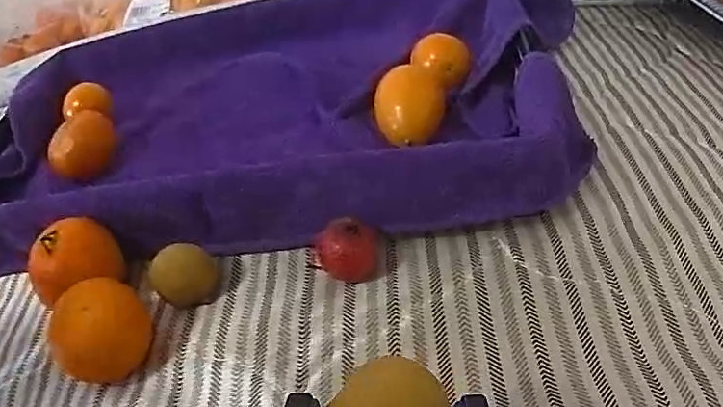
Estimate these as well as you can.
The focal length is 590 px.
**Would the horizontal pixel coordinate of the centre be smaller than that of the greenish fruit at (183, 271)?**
no

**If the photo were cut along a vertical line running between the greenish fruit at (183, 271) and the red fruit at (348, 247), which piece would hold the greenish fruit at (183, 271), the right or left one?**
left

